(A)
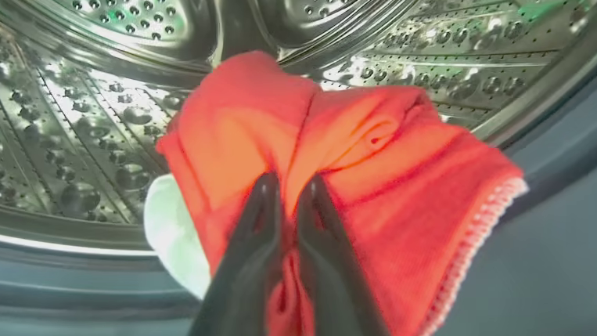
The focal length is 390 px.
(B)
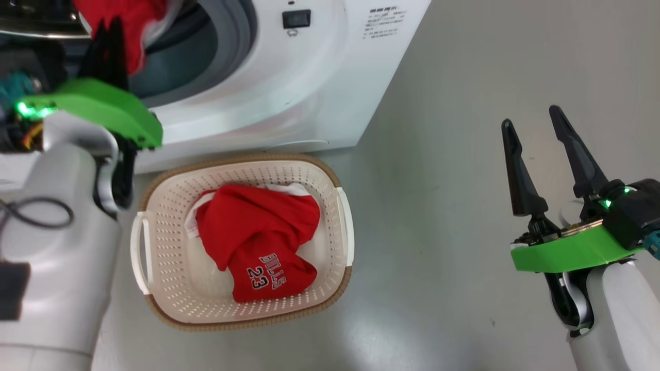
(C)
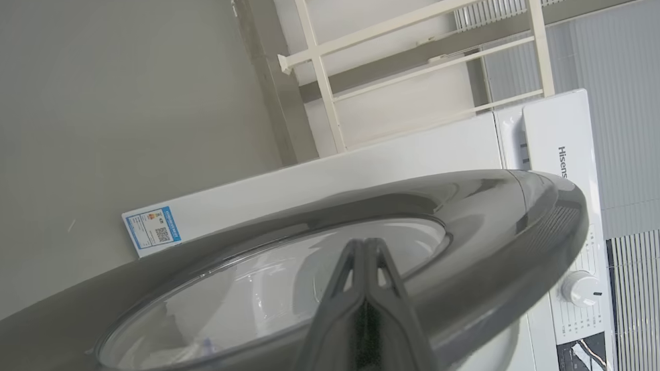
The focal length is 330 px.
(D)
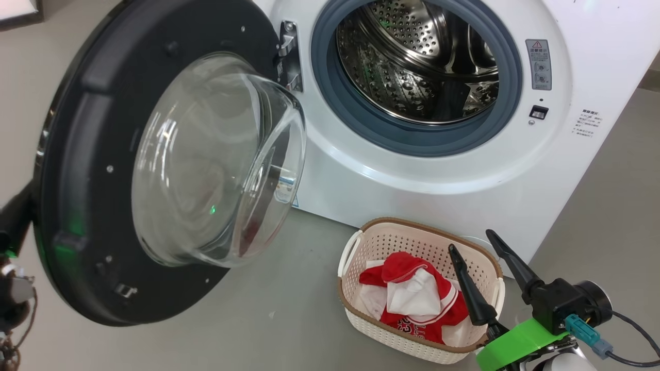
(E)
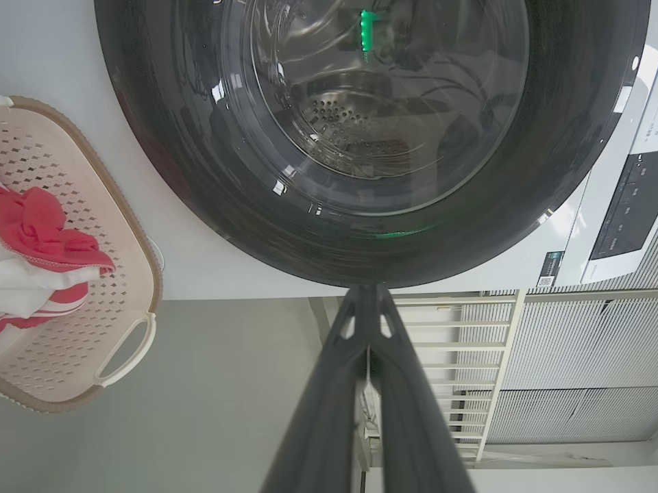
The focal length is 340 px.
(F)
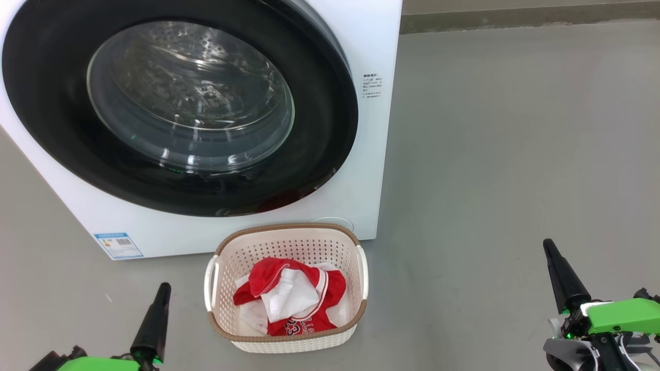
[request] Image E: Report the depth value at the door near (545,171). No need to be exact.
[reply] roughly 326 mm
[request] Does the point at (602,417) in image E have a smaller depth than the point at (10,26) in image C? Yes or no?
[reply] no
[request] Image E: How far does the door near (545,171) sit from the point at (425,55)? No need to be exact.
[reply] roughly 177 mm
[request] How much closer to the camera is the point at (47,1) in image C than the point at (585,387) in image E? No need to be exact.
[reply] 1313 mm
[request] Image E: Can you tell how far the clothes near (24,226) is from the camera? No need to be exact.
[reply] roughly 294 mm
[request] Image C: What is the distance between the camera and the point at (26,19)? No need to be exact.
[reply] roughly 588 mm
